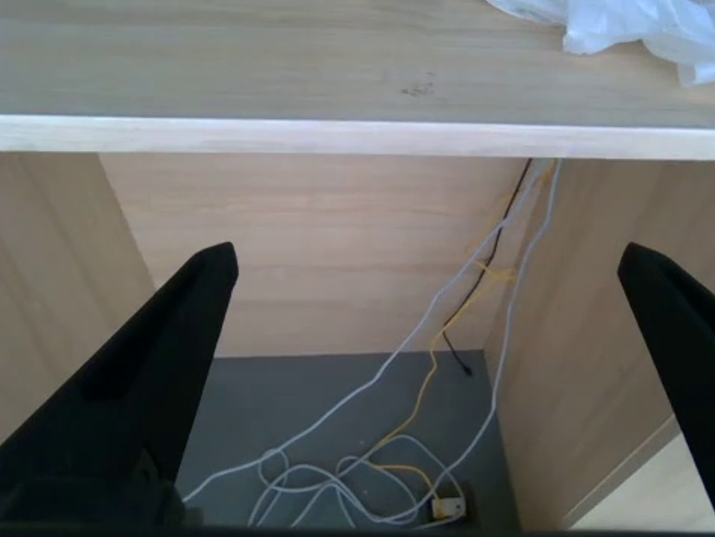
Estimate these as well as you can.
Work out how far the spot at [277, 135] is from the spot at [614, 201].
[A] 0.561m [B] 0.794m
A
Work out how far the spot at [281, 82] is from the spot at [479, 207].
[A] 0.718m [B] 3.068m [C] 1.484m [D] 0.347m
A
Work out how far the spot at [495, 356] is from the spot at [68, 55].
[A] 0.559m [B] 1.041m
B
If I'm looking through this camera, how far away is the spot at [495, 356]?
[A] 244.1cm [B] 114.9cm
B
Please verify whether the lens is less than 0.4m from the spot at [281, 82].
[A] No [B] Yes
B
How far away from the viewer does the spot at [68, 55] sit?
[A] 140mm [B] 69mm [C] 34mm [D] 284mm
D
